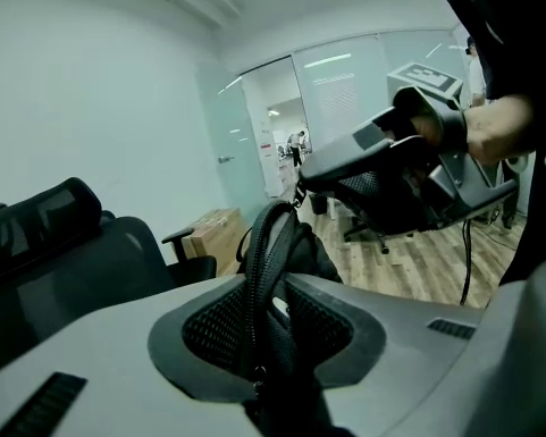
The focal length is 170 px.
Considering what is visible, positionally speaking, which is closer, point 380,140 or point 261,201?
point 380,140

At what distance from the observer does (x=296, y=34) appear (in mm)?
1790

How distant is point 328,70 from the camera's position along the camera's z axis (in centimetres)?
196.8

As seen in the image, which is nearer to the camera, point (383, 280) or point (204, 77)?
point (383, 280)

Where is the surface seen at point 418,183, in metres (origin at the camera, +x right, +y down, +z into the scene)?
(0.132, -0.027, 0.128)

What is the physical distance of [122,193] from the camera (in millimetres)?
1101

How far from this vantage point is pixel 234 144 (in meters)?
2.45

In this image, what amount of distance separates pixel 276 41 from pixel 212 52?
111.9cm

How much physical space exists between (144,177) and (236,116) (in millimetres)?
1815

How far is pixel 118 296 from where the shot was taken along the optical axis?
0.29 m

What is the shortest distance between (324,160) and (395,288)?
151.0 cm

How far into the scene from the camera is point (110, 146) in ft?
3.16

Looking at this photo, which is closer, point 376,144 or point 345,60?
point 376,144

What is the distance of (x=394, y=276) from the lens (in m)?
1.27

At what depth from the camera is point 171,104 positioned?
1476 mm

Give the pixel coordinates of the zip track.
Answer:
[259,267]

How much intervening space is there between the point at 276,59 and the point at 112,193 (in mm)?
2983

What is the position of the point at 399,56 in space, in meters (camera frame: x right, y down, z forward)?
(1.979, -2.330, 1.542)
